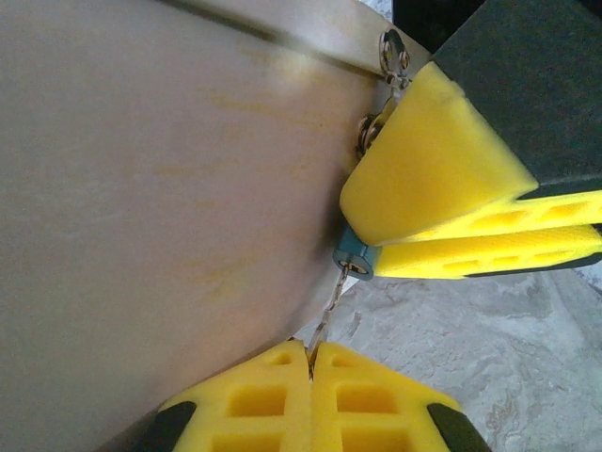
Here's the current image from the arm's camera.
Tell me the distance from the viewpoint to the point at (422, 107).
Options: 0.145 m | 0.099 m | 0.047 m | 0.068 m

0.068 m

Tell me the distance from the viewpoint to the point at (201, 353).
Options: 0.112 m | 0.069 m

0.069 m

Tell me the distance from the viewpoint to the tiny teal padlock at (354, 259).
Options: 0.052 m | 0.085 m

0.085 m

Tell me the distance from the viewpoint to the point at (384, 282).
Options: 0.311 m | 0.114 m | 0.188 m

0.311 m

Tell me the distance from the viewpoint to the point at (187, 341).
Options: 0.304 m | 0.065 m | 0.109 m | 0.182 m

0.065 m

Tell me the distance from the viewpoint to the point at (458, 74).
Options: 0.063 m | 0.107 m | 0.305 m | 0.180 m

0.063 m

